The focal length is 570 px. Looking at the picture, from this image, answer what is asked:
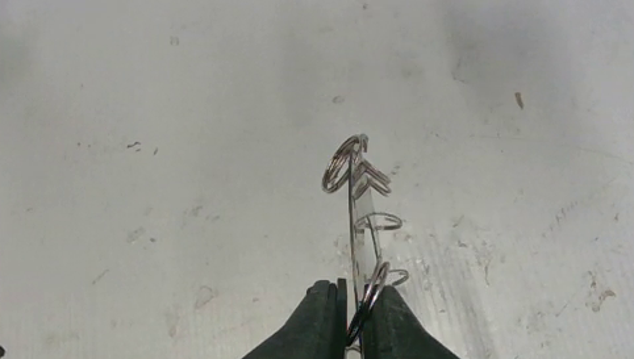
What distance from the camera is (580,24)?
1.169 feet

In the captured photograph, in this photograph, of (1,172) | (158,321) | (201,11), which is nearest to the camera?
(158,321)

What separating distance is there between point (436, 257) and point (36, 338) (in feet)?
0.729

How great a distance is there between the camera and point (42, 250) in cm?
34.3

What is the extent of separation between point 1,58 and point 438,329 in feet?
1.159

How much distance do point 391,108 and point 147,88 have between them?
0.160 metres

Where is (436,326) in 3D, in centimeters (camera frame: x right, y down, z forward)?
(6.1, 7.5, 28.3)

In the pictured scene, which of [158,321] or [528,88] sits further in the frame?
[528,88]

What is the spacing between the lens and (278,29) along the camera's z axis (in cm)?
39.5

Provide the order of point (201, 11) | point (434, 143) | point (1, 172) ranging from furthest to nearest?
point (201, 11), point (1, 172), point (434, 143)

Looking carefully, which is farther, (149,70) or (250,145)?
(149,70)

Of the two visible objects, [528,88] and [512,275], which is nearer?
[512,275]

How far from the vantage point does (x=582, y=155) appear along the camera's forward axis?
0.313 metres

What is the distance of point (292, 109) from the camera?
362 millimetres

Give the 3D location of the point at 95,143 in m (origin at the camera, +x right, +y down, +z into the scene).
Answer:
(-0.138, -0.021, 0.374)

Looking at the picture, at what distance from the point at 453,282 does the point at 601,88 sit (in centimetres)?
15.2

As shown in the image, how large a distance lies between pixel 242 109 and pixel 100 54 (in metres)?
0.117

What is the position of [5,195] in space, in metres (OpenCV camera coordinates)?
(-0.190, 0.011, 0.367)

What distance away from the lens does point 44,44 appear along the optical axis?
42.4 cm

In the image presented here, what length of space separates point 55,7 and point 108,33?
54mm

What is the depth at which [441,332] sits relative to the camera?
0.281 meters

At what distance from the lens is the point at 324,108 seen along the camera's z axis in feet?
1.175

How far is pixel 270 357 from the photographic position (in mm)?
92
